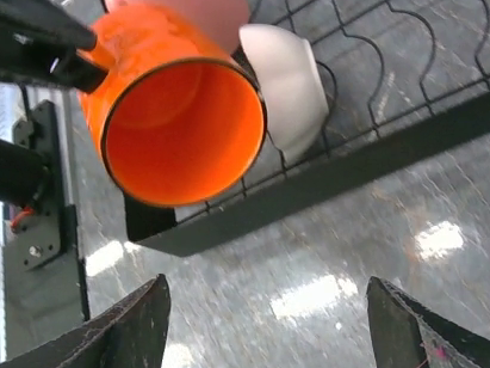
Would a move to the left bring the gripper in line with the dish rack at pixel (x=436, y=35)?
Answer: nope
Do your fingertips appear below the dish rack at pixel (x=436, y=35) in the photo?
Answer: Yep.
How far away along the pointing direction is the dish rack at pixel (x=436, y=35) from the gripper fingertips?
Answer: About 9.1 inches, forward only.
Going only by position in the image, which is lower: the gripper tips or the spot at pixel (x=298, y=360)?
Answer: In the image, the spot at pixel (x=298, y=360) appears lower than the gripper tips.
